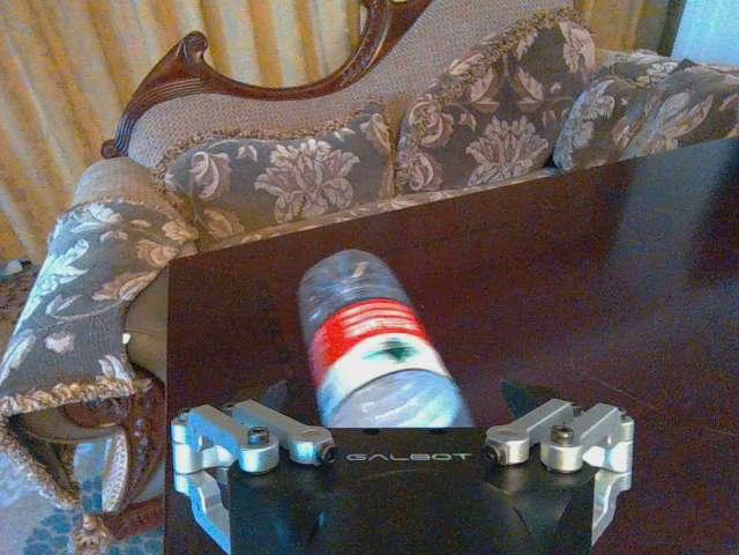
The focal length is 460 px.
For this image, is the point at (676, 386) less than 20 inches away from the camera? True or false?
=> True
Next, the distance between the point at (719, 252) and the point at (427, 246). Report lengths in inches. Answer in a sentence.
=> They're about 9.7 inches apart.
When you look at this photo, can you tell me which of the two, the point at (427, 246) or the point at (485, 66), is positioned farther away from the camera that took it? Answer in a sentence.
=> That's the point at (485, 66).
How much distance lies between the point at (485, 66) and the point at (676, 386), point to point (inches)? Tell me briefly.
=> 53.4 inches or so.
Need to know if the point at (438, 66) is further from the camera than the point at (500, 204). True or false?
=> True
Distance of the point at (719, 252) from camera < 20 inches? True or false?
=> True
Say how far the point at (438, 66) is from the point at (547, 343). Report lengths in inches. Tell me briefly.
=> Best guess: 55.5 inches.
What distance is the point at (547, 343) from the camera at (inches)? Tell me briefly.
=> Depth: 12.0 inches.
